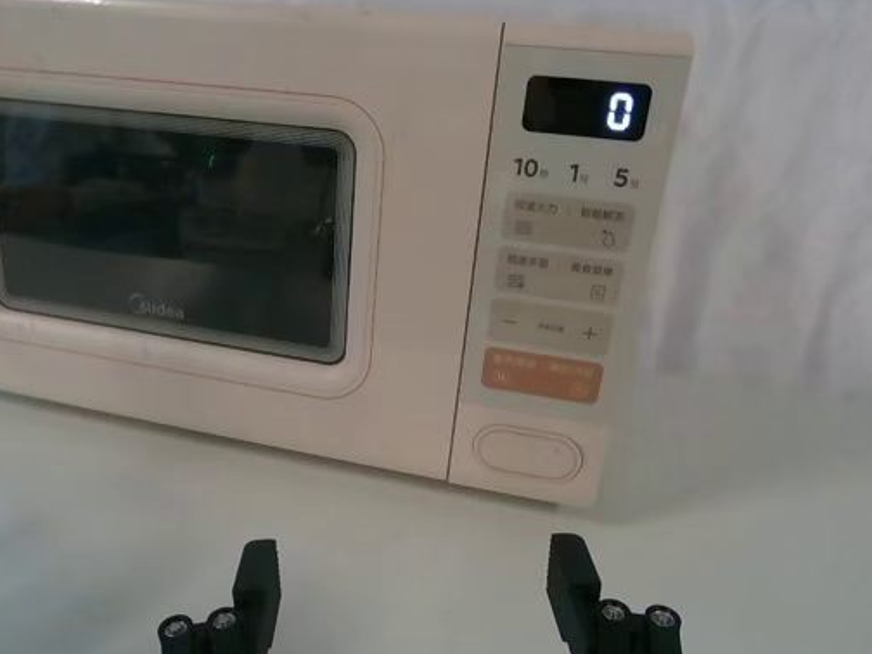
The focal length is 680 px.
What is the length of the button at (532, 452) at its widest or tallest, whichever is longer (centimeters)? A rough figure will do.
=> Approx. 6 cm
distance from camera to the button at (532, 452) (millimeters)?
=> Approx. 362 mm
